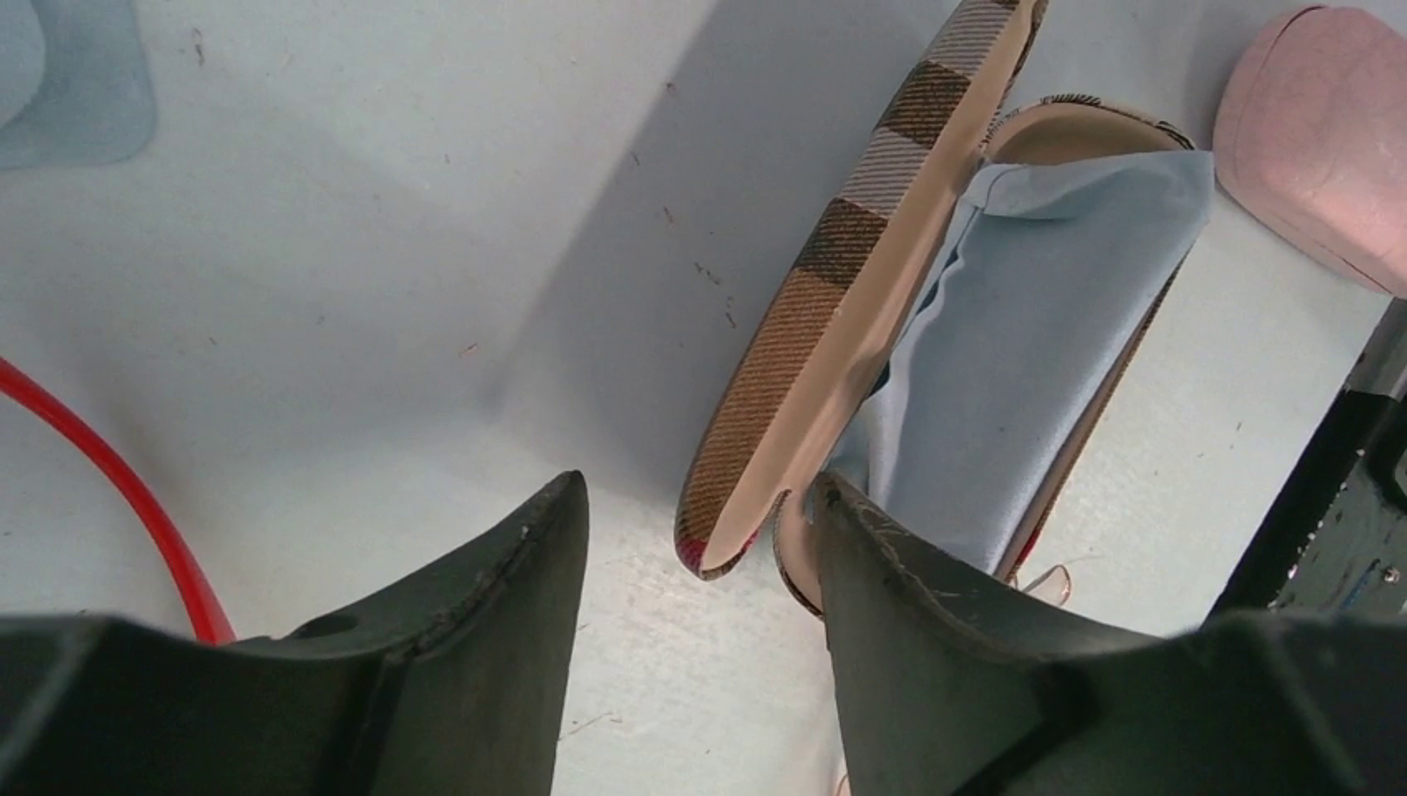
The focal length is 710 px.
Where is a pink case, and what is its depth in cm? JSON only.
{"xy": [1311, 116], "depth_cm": 22.0}
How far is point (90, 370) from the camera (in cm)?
13.2
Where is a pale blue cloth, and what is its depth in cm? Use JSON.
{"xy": [1072, 232], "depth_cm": 19.4}
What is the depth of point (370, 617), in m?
0.07
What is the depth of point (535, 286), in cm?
16.3
